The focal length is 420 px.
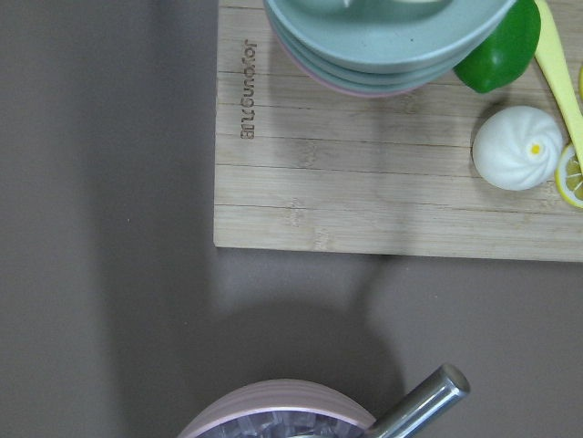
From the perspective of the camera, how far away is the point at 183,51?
0.32 m

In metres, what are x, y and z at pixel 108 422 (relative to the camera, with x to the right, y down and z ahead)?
(-0.158, 0.177, 0.362)

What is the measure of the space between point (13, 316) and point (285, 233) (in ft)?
0.78

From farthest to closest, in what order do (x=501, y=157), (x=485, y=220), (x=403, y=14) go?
1. (x=485, y=220)
2. (x=501, y=157)
3. (x=403, y=14)

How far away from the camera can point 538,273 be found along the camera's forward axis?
34.4 cm

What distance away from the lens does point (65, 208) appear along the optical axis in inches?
13.13

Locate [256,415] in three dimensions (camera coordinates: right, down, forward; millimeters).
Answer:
(-24, 130, 277)

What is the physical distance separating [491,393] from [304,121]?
0.912 ft

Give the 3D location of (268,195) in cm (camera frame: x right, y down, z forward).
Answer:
(-1.9, -1.7, 32.1)

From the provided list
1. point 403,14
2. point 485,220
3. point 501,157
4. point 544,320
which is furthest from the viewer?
point 544,320

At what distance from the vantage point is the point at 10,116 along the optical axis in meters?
0.32

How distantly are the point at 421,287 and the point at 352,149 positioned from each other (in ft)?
0.42

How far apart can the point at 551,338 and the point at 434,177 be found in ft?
0.57

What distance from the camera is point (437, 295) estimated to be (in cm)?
34.6

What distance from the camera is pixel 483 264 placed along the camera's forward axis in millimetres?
343

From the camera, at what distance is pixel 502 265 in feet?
1.12

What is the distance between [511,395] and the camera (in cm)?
36.0

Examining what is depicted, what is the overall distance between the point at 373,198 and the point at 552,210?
0.14 meters

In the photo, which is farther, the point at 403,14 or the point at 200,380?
the point at 200,380

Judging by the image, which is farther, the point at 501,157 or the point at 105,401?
the point at 105,401

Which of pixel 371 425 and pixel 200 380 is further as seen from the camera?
pixel 200 380

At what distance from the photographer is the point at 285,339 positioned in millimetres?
352

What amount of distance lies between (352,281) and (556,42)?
23.0 cm
